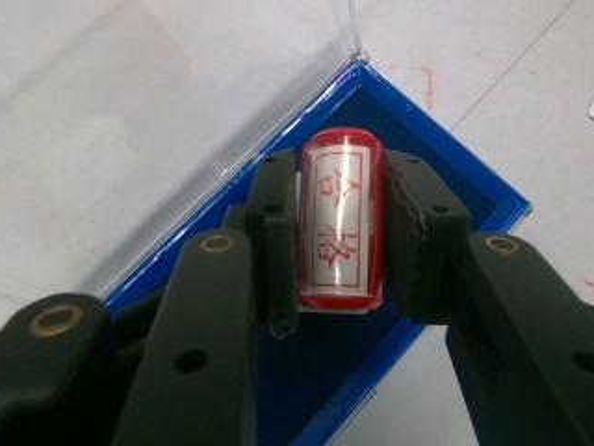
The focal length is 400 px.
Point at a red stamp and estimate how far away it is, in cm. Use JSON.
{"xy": [340, 223], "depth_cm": 10.0}
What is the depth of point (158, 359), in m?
0.05
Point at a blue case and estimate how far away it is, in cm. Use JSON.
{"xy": [483, 199], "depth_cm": 14.3}
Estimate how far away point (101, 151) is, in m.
0.16
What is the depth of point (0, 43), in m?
0.16
